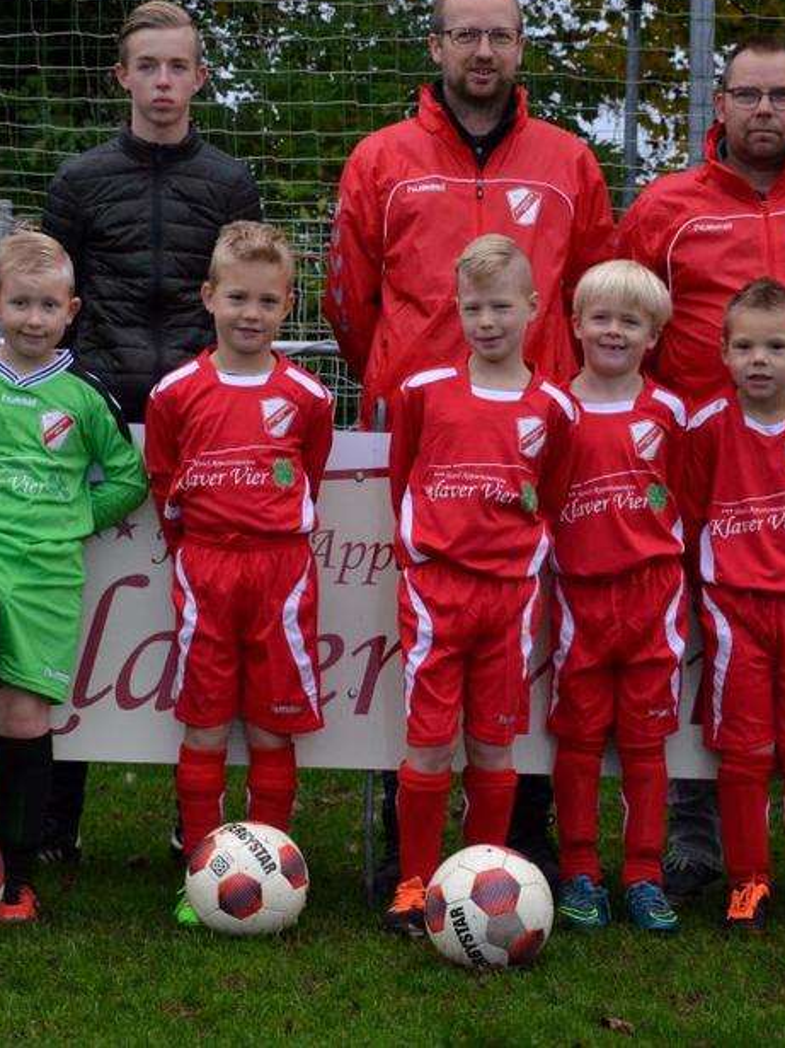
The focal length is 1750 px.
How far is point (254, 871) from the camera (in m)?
4.39
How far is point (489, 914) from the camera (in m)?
4.14
